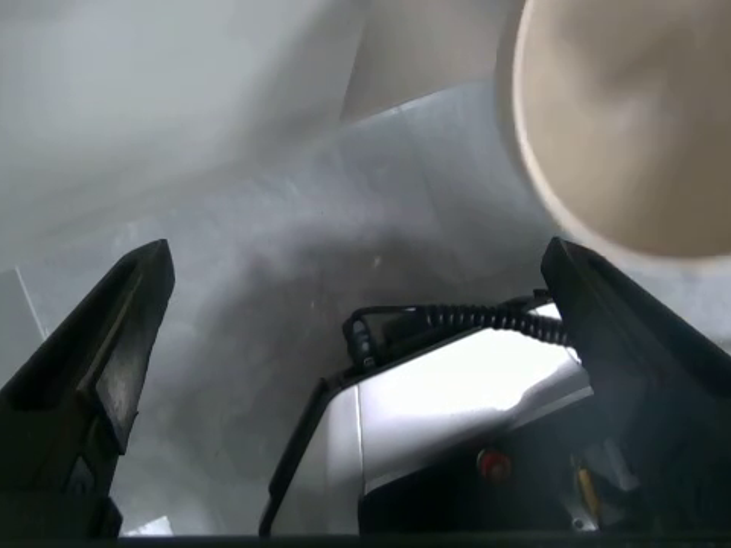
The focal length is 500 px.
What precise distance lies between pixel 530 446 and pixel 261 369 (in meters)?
0.347

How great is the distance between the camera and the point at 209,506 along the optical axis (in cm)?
64.8

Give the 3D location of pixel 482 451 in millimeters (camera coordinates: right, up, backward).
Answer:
(104, -160, -453)

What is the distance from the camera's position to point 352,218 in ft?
2.171

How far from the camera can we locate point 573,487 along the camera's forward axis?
1.430ft

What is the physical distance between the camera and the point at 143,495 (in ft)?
2.065

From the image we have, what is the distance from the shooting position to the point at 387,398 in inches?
17.02

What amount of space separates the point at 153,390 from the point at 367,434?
13.28 inches

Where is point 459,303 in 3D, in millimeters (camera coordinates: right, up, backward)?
(126, -41, -690)

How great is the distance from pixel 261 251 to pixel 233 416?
0.221 meters

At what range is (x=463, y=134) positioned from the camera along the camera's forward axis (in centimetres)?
68.2

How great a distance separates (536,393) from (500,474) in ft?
0.259

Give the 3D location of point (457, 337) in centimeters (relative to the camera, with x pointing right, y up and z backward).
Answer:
(7.9, -5.5, -44.1)

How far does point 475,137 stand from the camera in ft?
2.248

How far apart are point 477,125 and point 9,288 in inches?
24.98

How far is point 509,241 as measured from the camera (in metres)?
0.701

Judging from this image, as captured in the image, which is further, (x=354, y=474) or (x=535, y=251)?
(x=535, y=251)

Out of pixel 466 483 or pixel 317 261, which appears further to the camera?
pixel 317 261

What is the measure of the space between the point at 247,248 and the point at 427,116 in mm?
296

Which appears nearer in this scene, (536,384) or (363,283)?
(536,384)

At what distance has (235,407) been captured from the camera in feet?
2.115
